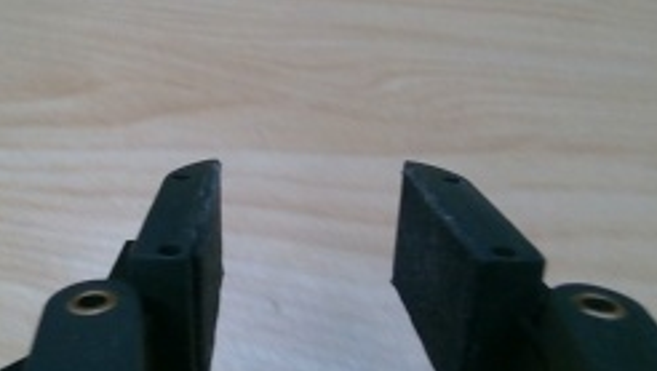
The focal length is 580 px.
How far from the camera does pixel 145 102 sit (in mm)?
199

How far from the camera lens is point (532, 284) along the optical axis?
76 millimetres

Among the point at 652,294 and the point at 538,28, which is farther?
the point at 538,28

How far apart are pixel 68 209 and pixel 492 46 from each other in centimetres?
16.0

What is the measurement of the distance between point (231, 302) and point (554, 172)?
0.339ft

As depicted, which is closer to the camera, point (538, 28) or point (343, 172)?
point (343, 172)

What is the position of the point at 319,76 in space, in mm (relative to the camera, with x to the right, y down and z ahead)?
(-4, -39, 210)

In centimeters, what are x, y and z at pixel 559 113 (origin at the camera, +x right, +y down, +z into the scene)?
(7.4, -2.4, 19.8)

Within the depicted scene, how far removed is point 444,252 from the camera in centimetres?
8.5

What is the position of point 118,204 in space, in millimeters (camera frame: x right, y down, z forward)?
(-63, 6, 169)

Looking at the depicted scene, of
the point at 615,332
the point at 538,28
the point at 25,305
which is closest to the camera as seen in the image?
the point at 615,332

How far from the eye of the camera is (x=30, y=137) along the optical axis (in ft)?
0.61

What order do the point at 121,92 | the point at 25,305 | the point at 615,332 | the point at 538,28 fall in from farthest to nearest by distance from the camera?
the point at 538,28, the point at 121,92, the point at 25,305, the point at 615,332

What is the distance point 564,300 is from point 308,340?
0.262 ft

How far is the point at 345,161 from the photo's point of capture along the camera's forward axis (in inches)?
7.16

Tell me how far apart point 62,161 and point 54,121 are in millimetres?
21

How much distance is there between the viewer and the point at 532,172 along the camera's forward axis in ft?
0.59

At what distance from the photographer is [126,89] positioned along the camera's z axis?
0.668ft

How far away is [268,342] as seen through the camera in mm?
141

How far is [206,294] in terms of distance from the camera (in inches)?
3.18

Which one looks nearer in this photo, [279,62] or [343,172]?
[343,172]

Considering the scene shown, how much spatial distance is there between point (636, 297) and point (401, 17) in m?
0.13
